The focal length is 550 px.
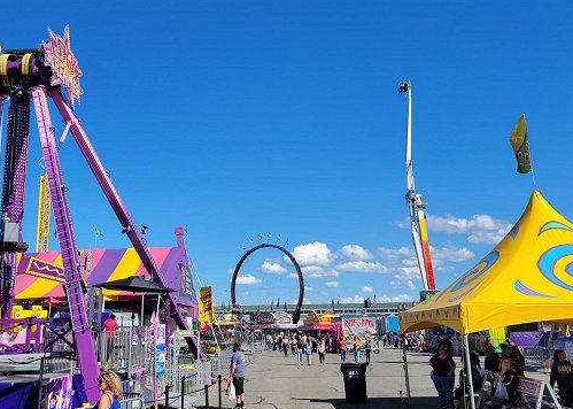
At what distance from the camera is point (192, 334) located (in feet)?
74.3

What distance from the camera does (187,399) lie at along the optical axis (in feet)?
50.7

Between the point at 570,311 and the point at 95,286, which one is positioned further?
the point at 95,286

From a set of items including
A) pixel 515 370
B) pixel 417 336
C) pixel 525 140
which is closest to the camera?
pixel 515 370

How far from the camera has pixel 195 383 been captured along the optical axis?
16605mm

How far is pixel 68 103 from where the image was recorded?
58.1 feet

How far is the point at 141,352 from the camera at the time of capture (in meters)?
13.7

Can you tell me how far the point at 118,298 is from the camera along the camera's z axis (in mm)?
29603

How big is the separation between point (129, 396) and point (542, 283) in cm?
783

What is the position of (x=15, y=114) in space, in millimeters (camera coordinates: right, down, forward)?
(-8593, -2852, 16668)

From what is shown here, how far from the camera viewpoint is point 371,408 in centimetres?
1377

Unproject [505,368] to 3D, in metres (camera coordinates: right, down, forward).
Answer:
(4.38, 3.29, 11.53)

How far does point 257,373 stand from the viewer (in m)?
26.1

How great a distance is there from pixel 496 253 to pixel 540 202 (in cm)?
174

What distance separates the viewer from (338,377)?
77.0 ft

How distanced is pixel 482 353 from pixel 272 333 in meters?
47.2

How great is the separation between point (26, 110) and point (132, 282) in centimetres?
708

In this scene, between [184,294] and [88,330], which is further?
[184,294]

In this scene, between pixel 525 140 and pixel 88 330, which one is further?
pixel 525 140

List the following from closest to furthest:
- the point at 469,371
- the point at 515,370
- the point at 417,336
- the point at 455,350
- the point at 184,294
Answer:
the point at 469,371
the point at 515,370
the point at 184,294
the point at 455,350
the point at 417,336

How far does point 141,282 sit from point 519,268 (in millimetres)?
9160

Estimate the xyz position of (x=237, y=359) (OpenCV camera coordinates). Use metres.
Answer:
(-1.27, 3.93, 14.01)

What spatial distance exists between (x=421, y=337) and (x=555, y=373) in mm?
41407
